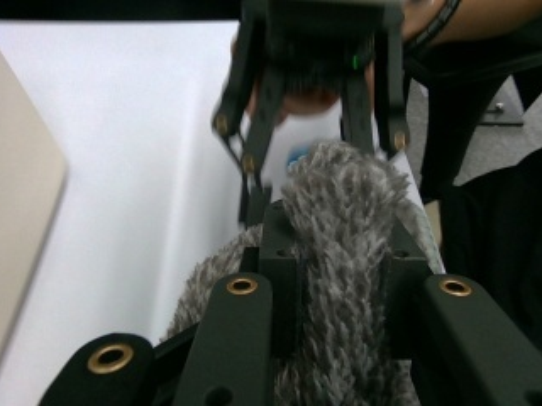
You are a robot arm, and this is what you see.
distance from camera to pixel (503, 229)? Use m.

0.358

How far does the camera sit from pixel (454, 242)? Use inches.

14.8

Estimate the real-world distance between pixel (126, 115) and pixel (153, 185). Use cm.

9.3

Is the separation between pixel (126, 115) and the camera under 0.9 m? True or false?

true

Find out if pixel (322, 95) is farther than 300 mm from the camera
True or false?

false

